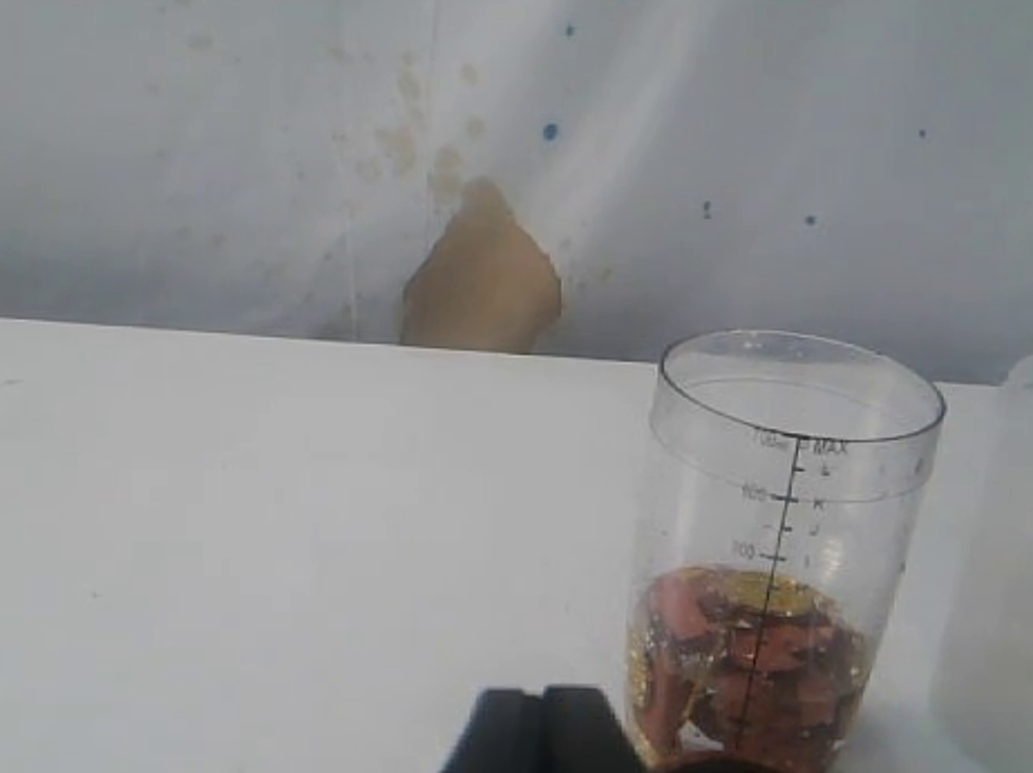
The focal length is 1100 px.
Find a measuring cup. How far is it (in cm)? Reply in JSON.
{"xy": [790, 447], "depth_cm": 29.7}
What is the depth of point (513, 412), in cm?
66.4
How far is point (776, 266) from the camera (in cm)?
75.8
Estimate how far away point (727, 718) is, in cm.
34.6
